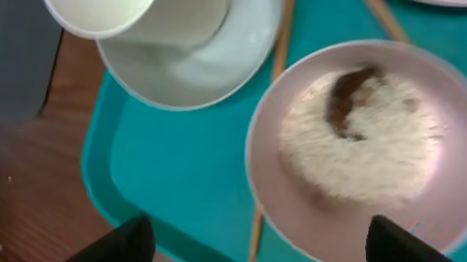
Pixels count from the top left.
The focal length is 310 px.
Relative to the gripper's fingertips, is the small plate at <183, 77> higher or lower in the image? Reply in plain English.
In the image, the small plate at <183, 77> appears higher than the gripper's fingertips.
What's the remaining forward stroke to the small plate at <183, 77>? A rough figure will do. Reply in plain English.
Along the gripper's pointing direction, the small plate at <183, 77> lies ahead of the fingertips by 14 cm.
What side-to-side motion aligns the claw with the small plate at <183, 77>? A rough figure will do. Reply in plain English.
The TCP must translate sideways to align with the small plate at <183, 77>, by 5 cm to the left.
